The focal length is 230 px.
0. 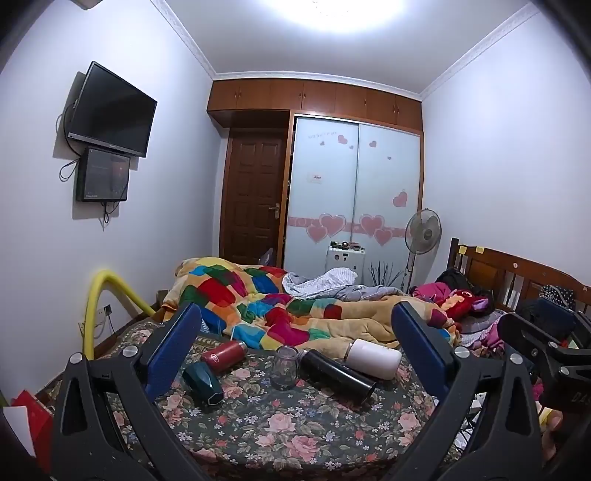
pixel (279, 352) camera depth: 0.47 m
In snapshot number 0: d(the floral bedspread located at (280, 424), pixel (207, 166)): 2.77 m
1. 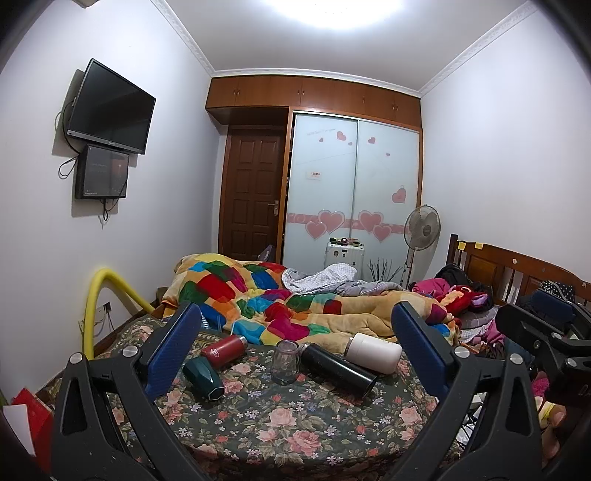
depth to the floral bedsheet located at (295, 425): 0.33 m
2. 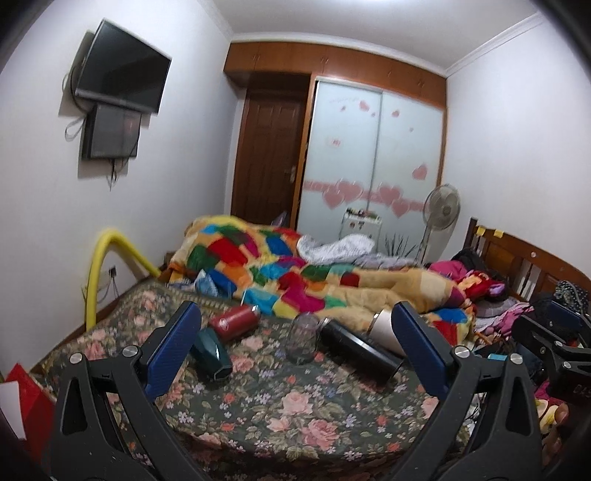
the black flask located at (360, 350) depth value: 0.40 m
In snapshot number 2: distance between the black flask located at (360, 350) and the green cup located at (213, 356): 0.28 m
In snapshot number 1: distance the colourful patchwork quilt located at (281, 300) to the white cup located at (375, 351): 0.60 m
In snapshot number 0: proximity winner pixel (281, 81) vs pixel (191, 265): pixel (191, 265)
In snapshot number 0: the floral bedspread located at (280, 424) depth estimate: 0.34 m
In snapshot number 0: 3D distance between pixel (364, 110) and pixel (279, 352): 2.52 m
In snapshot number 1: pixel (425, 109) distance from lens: 2.05 m
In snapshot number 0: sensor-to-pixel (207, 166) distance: 2.56 m
